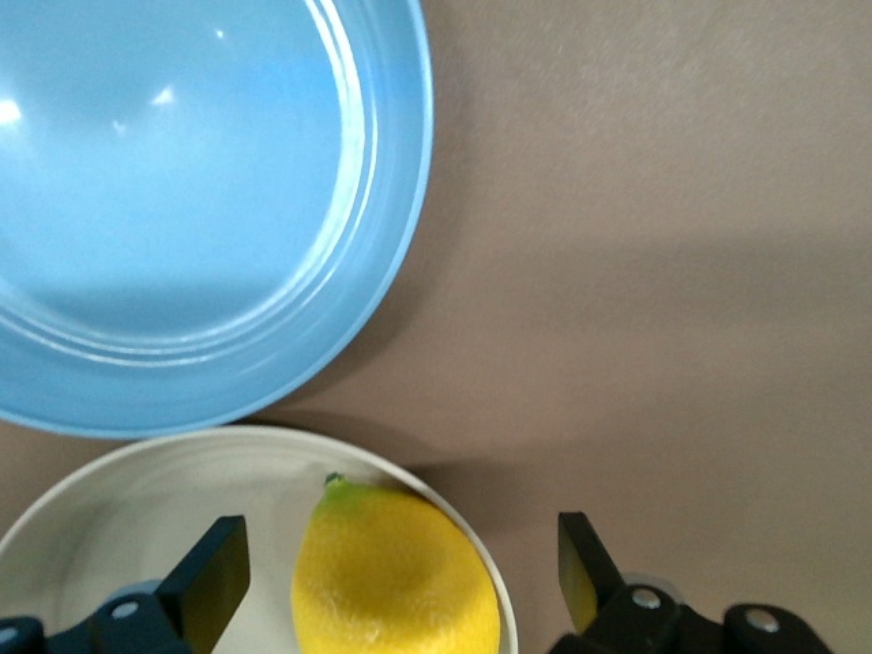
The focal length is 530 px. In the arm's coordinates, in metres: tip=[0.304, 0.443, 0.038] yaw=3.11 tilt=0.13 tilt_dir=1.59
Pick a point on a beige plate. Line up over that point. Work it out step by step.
Beige plate: at (123, 526)
Spot straight below the gripper: (407, 480)
Error right in the image ≈ -0.113 m
Error up in the image ≈ -0.028 m
Image right, in the arm's axes = (cos(yaw), sin(yaw)) = (cos(3.11), sin(3.11)) = (-1.000, 0.032)
Image up, in the arm's axes = (-sin(yaw), cos(yaw)) = (-0.032, -1.000)
Move = error right * image right + error up * image up = -0.113 * (-1.000, 0.032) + (-0.028) * (-0.032, -1.000) = (0.114, 0.024) m
Goal = tip + move = (0.304, 0.443) + (0.114, 0.024) = (0.418, 0.467) m
Distance to move = sqrt(0.114^2 + 0.024^2) = 0.116 m
Lined up before the move (within 0.02 m)? 0.116 >= 0.02, so no
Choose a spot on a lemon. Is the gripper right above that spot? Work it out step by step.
Lemon: at (395, 579)
Spot straight below the gripper: (407, 480)
Error right in the image ≈ -0.003 m
Error up in the image ≈ -0.019 m
Image right, in the arm's axes = (cos(yaw), sin(yaw)) = (cos(3.11), sin(3.11)) = (-1.000, 0.032)
Image up, in the arm's axes = (-sin(yaw), cos(yaw)) = (-0.032, -1.000)
Move = error right * image right + error up * image up = -0.003 * (-1.000, 0.032) + (-0.019) * (-0.032, -1.000) = (0.004, 0.019) m
Goal = tip + move = (0.304, 0.443) + (0.004, 0.019) = (0.308, 0.462) m
Distance to move = sqrt(0.004^2 + 0.019^2) = 0.019 m
Lined up (within 0.02 m)? 0.019 < 0.02, so yes
